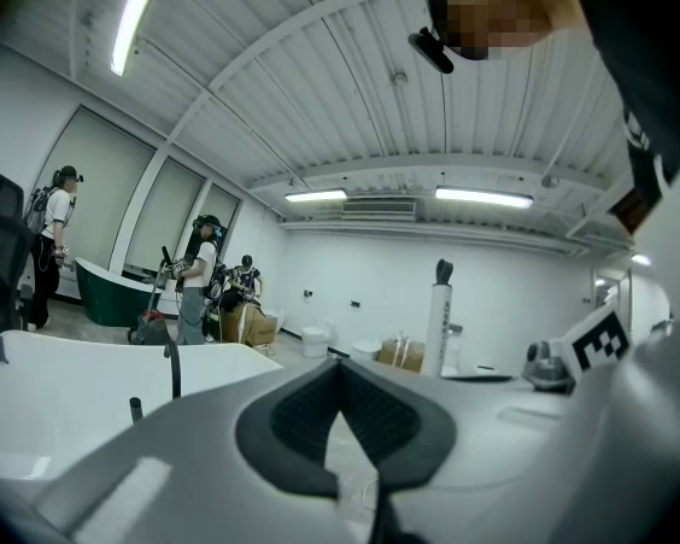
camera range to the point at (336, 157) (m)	2.08
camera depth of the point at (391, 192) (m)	2.40
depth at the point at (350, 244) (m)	3.52
